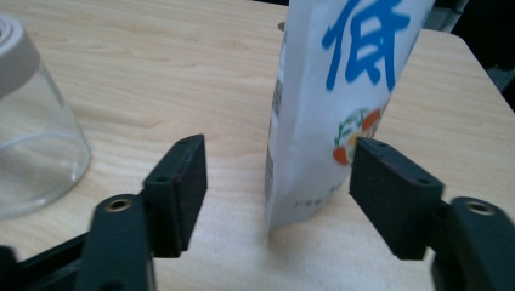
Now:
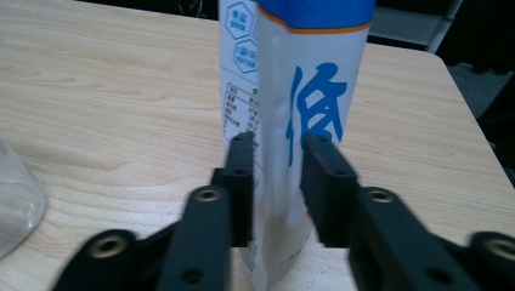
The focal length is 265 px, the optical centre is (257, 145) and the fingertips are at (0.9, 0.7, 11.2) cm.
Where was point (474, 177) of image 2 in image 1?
[504, 145]
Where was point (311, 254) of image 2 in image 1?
[346, 204]
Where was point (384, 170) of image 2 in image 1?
[415, 135]
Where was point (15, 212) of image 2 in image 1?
[61, 162]
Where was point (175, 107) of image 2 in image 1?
[205, 74]
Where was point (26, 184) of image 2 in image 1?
[71, 138]
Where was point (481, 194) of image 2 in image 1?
[512, 160]
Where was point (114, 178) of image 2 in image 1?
[153, 135]
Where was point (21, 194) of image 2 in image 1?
[66, 146]
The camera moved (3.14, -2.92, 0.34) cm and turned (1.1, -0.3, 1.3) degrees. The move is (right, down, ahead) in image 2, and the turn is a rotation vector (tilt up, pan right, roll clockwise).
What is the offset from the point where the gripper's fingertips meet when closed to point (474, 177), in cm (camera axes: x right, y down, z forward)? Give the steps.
Match in image 1: (504, 145)
Lens distortion: small
Without the rotation = (504, 145) rotated by (-1.1, 0.3, -1.3) degrees = (507, 144)
Shift in x = 507 - 474 = 33 px
Pixels from centre = 507 - 257 = 250 px
Depth = (focal length × move right - pixels from centre × move ahead) / shift = (265 × 3.14 - 250 × 0.34) / 33 = (832.1 - 85) / 33 = 747.1 / 33 = 22.6 cm
Right of the camera ≈ 18.7 cm
Down from the camera ≈ 2.8 cm
From the fingertips = (right, down, depth) - fingertips = (18.7, 2.8, 22.6) - (0.9, 0.7, 11.2) = (17.8, 2.1, 11.4) cm
Would the fingertips close on that exact spot? no
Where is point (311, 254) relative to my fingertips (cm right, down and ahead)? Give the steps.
Match in image 1: (346, 204)
Lens distortion: small
Without the rotation = (346, 204) rotated by (-1.1, 0.3, -1.3) degrees = (349, 207)
Shift in y = 207 - 254 = -47 px
Pixels from centre = 207 - 145 = 62 px
Depth = (focal length × move down - pixels from centre × move ahead) / shift = (265 × (-2.92) - 62 × 0.34) / (-47) = (-773.8 - 21.08) / (-47) = -794.88 / (-47) = 16.9 cm
Right of the camera = (x - centre x) × depth / focal length = (311 - 257) × 16.9 / 265 = 3.4 cm
Down from the camera = (y - centre y) × depth / focal length = (254 - 145) × 16.9 / 265 = 7.0 cm
From the fingertips = (right, down, depth) - fingertips = (3.4, 7.0, 16.9) - (0.9, 0.7, 11.2) = (2.5, 6.3, 5.7) cm
Would the fingertips close on that exact spot? no
